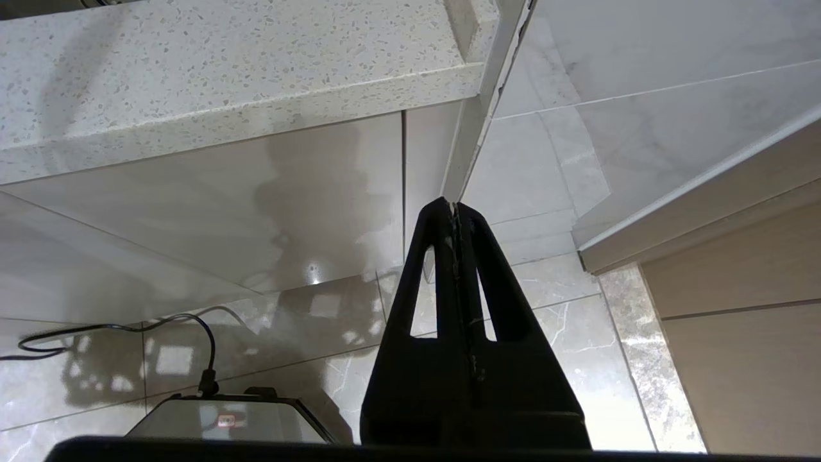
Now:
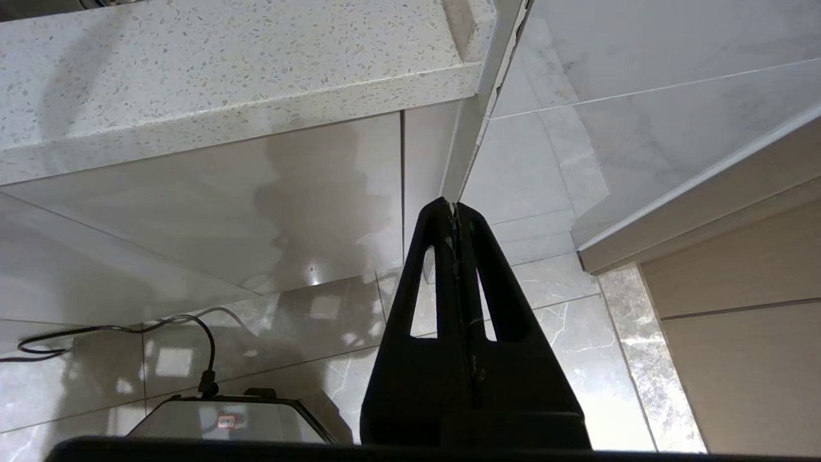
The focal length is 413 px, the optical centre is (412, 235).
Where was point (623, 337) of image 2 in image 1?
[624, 337]
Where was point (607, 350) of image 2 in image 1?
[608, 349]
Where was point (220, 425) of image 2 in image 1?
[220, 424]
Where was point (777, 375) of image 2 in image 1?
[778, 376]
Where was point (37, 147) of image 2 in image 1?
[37, 147]
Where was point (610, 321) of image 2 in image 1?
[611, 321]
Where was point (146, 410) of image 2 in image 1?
[146, 409]
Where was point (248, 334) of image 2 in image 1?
[248, 333]
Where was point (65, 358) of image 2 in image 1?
[66, 356]
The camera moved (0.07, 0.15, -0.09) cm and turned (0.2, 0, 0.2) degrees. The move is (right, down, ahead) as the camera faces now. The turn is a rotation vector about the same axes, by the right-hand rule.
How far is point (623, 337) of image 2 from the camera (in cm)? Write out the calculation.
Same point in image 1: (624, 337)
Lens distortion: small
Without the rotation = (624, 337) rotated by (-0.2, 0, -0.2) degrees = (625, 338)
Parallax in x = 625 - 623 = 2 px, too small to triangulate
Depth ≈ 107.6 cm
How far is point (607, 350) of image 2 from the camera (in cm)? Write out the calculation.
Same point in image 1: (608, 349)
Lens distortion: small
Without the rotation = (608, 349) rotated by (-0.2, 0, -0.2) degrees = (609, 350)
Parallax in x = 609 - 607 = 2 px, too small to triangulate
Depth ≈ 106.5 cm
